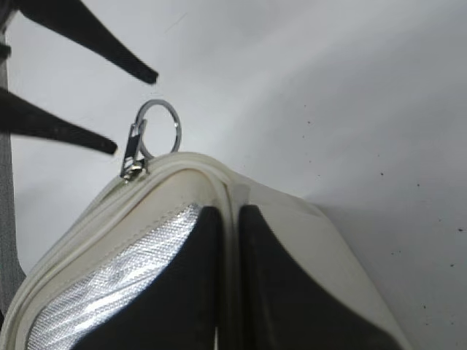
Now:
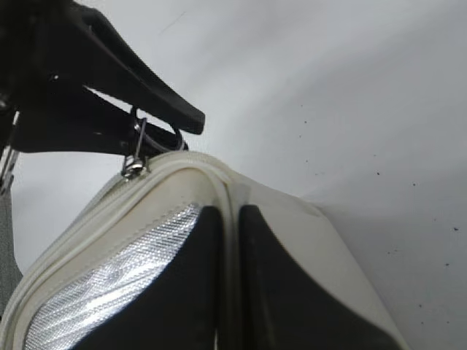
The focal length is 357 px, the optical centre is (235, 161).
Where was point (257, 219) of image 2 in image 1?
on the gripper
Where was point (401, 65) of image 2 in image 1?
[404, 64]
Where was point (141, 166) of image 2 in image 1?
[141, 168]
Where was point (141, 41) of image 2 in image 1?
[141, 40]
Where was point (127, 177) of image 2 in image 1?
[126, 179]
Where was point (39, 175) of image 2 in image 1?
[40, 175]
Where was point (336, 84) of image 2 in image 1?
[337, 83]
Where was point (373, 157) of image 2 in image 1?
[375, 156]
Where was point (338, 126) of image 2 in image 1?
[340, 125]
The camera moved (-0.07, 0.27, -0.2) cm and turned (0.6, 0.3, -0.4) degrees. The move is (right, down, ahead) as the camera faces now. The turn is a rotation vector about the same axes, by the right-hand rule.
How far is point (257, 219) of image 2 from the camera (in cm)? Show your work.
Match in image 1: it moves with the camera, so can't triangulate
Depth ≈ 10.5 cm
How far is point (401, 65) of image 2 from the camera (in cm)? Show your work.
Match in image 1: (404, 64)
Lens distortion: small
With the camera's turn undone = (404, 64) rotated by (-0.6, -0.3, 0.4) degrees = (402, 69)
Disparity in y = 69 - 65 = 4 px, too small to triangulate
Depth ≈ 24.1 cm
